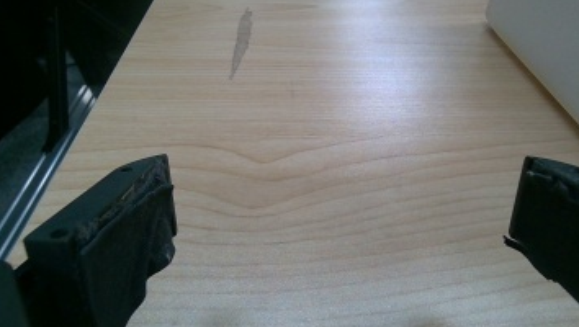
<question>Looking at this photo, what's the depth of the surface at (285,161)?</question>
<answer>0.161 m</answer>
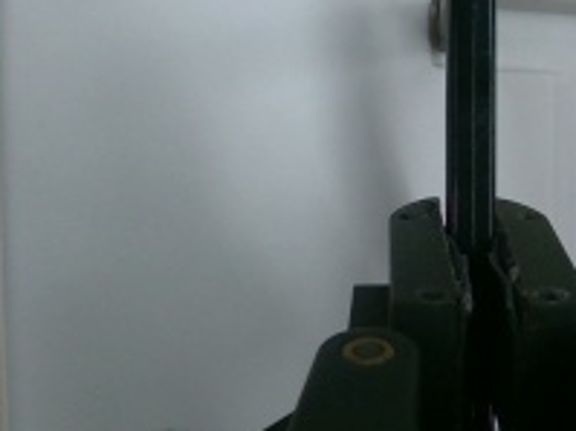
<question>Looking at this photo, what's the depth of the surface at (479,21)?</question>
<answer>0.084 m</answer>
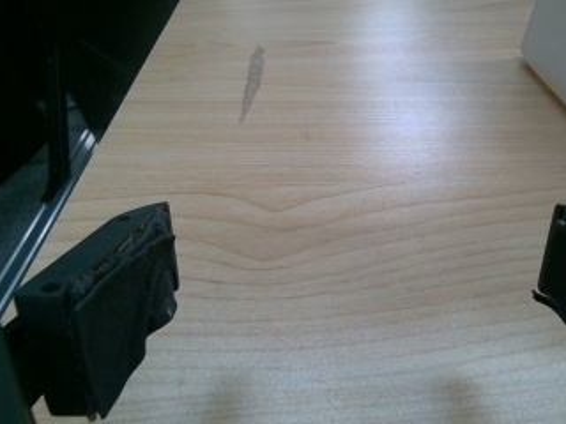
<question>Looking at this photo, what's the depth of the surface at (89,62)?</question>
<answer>0.986 m</answer>
